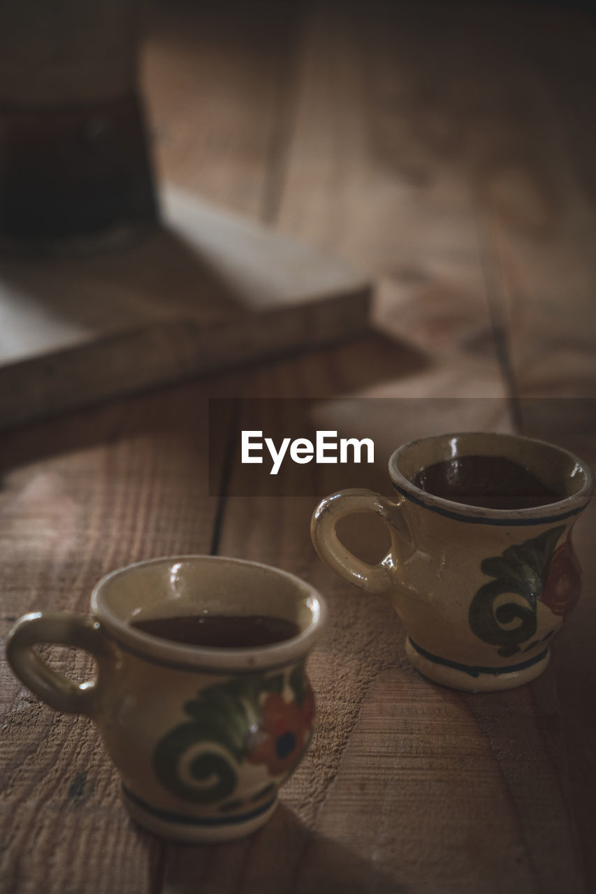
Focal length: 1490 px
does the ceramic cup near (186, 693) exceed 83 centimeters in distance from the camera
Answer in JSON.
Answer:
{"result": false}
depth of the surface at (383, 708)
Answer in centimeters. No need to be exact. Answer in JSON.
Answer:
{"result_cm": 54}
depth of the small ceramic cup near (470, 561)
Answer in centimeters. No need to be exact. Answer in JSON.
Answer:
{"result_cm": 53}
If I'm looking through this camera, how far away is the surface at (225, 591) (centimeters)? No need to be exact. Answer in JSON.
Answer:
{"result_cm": 50}
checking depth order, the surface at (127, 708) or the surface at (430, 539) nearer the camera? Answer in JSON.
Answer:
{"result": "surface at (127, 708)"}
